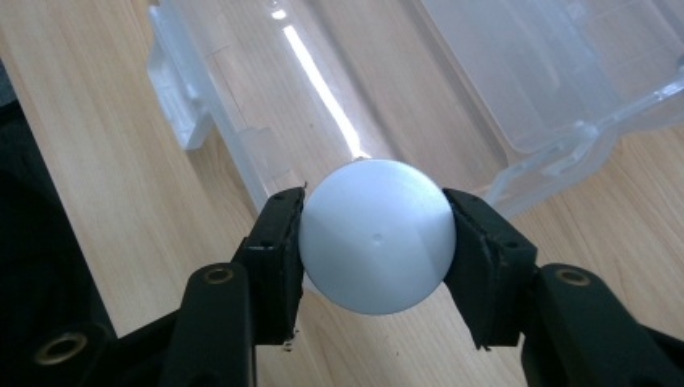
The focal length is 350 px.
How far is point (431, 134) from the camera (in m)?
0.288
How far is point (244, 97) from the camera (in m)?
0.291
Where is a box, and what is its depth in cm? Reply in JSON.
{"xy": [487, 91], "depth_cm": 29.6}
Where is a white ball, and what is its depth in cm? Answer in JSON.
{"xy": [376, 228], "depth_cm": 8.6}
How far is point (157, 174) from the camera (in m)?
0.279
